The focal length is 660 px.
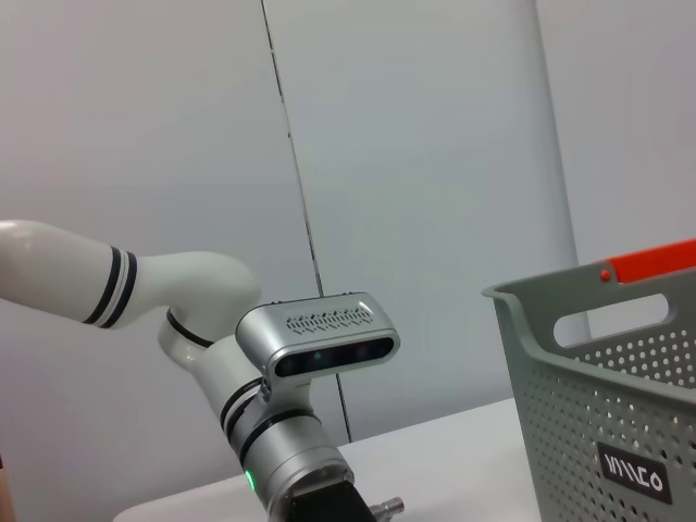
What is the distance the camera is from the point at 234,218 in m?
0.83

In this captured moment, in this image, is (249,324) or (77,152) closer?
(249,324)

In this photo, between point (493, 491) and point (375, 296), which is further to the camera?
point (375, 296)

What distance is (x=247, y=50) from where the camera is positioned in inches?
32.41

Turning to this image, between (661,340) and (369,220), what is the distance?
1.336ft

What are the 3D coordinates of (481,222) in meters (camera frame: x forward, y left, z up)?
(0.899, -0.172, 0.055)

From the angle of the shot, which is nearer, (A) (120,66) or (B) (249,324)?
(B) (249,324)

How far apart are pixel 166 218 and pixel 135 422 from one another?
25.2 cm

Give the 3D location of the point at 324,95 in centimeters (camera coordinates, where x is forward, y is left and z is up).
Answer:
(84.7, 3.9, 21.5)

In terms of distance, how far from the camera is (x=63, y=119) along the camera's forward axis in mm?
784

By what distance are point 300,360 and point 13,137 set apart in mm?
547

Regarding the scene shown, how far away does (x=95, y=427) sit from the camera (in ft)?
2.62

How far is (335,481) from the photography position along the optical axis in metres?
0.43

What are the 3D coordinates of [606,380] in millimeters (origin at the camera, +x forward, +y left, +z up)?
(368, -139, -65)

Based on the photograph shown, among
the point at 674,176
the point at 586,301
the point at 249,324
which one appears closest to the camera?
the point at 249,324

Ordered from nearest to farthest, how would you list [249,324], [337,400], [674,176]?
[249,324] < [674,176] < [337,400]

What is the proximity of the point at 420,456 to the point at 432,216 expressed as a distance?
320mm

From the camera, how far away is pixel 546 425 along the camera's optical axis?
18.06 inches

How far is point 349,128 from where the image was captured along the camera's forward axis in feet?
2.81

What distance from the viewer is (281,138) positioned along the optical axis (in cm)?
83.9

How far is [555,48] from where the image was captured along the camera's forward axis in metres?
0.85

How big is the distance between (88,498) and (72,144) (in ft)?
1.39

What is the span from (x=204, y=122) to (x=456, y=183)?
1.103 feet
